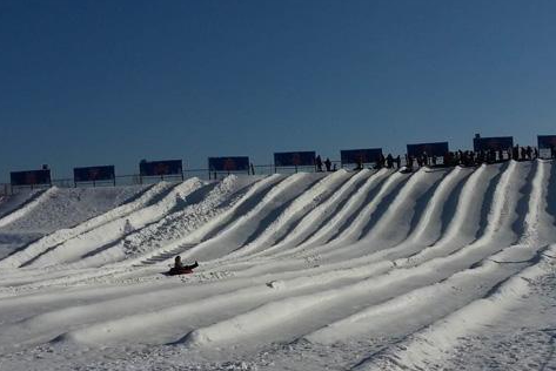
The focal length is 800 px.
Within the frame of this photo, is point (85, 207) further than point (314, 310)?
Yes

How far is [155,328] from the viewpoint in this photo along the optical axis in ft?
37.1

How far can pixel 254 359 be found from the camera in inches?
365

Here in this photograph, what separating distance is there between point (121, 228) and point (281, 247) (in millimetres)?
8260

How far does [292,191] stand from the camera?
3909 cm

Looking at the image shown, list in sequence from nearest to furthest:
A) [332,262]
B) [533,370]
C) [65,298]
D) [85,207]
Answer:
[533,370] < [65,298] < [332,262] < [85,207]

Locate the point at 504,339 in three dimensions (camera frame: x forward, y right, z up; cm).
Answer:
(1101, 312, -213)

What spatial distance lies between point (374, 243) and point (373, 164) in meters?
19.1

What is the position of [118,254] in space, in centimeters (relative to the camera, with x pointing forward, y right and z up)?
(2872, -570, -245)

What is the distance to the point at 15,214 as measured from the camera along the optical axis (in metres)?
39.0

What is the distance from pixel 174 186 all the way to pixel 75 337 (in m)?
32.6

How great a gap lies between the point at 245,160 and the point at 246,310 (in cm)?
3656

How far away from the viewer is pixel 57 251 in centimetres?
2872

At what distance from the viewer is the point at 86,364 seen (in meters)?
8.92

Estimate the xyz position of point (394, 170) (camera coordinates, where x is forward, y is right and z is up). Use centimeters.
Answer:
(4439, 644, 81)

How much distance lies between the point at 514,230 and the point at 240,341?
850 inches

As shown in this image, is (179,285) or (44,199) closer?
(179,285)

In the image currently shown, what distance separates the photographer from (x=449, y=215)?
32.9 metres

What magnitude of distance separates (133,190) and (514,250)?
22.9 meters

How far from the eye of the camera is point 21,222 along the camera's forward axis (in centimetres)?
3722

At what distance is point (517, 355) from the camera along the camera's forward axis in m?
9.89

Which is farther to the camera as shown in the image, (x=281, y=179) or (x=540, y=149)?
(x=540, y=149)

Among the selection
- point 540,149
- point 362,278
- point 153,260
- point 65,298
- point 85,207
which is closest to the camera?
point 65,298
